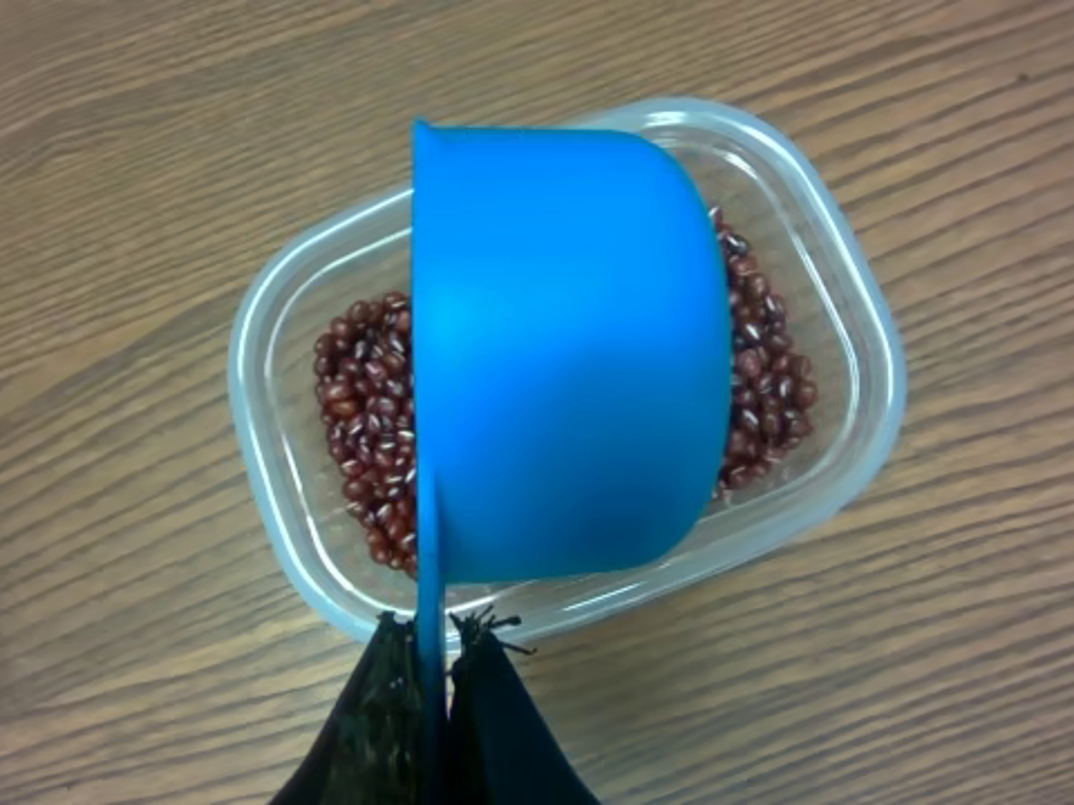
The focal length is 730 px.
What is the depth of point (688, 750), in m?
0.23
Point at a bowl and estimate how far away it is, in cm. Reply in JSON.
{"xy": [343, 264], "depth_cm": 19.7}
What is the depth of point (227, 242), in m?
0.28
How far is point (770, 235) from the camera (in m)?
0.20
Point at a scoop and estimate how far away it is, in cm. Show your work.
Pixel: (567, 271)
Edges: (418, 404), (729, 399)
Size in the image = √((729 − 418)² + (404 − 399)²) = 311 px
Actual size ≈ 4.6 cm
Distance = focal length × actual size / size in the image = 730 × 4.6 / 311 = 10.8 cm
